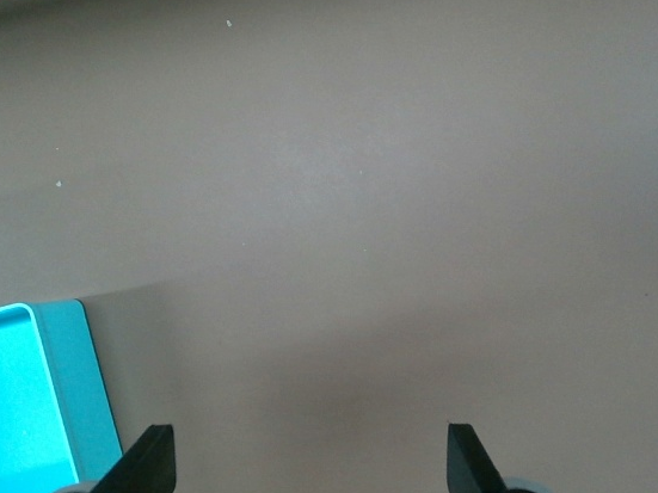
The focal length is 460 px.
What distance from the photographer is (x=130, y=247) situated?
567mm

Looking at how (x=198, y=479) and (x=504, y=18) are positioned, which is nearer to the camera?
(x=504, y=18)

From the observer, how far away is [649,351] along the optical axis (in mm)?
543

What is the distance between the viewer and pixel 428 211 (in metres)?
0.549

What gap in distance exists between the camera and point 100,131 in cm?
56.3

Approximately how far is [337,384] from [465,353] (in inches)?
6.29

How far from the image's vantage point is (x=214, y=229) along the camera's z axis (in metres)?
0.561

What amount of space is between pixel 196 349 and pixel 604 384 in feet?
1.641

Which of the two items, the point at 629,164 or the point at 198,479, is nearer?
the point at 629,164

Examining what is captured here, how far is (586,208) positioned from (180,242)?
48.8cm

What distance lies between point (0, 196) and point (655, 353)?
32.20 inches

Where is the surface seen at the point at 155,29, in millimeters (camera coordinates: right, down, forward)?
(-205, -257, 556)

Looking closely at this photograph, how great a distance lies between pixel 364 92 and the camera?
0.548m

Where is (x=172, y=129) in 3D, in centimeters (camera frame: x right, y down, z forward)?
(-18.7, -14.0, 56.0)

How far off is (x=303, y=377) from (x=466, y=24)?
46.2 cm

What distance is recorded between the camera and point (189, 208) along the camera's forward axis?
56.2 centimetres

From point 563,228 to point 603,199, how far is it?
0.059m

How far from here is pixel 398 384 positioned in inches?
21.96

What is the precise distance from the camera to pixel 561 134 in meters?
0.540

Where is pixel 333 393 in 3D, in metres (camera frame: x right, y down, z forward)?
(0.006, 0.180, 0.562)
